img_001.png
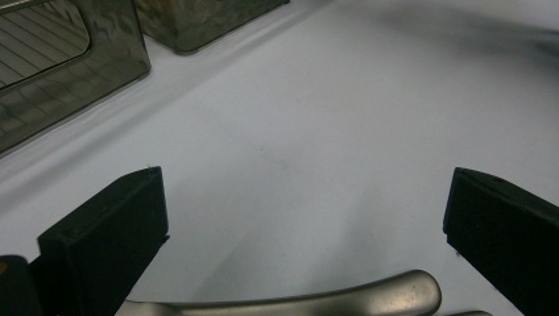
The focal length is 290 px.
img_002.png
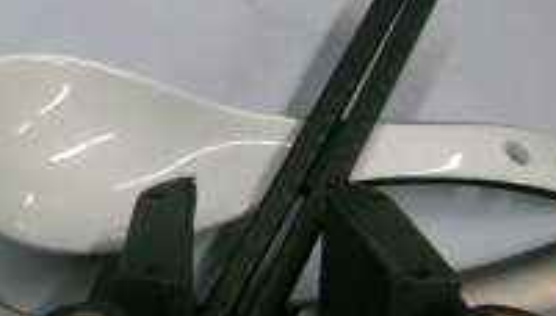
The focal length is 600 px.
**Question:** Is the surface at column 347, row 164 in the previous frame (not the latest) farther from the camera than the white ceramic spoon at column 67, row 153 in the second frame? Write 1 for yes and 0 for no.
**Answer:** 1

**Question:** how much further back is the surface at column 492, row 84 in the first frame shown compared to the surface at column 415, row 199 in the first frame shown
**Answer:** around 3.2 inches

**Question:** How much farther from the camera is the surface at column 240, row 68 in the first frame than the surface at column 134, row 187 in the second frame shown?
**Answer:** 3.9 inches

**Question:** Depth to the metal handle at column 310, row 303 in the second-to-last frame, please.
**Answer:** around 4.4 inches

